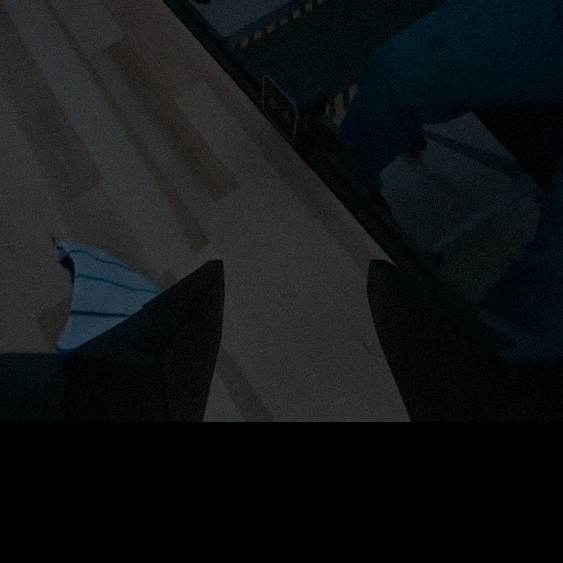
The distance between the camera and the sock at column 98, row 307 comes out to 218mm.
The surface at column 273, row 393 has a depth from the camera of 241mm.
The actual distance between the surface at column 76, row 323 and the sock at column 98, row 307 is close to 15mm.
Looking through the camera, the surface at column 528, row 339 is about 65mm away.
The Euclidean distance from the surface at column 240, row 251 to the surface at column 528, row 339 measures 227mm.
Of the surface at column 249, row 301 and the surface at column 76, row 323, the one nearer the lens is the surface at column 76, row 323.
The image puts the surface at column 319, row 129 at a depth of 283mm.
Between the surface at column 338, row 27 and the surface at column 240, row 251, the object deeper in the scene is the surface at column 338, row 27.
